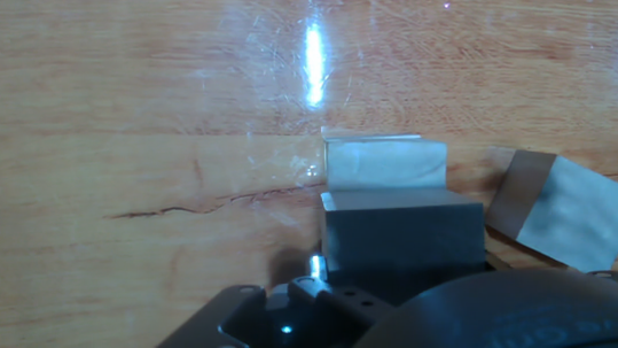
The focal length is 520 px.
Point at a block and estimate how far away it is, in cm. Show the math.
Pixel: (562, 209)
Edges: (544, 253), (583, 167)
Apparent size = √((583 − 544)² + (253 − 167)²) = 94 px
Real size ≈ 5.6 cm
Distance from the camera = focal length × real size / apparent size = 520 × 5.6 / 94 = 31.0 cm
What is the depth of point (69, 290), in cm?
37.3
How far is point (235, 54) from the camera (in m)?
0.37
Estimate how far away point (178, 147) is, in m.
0.37
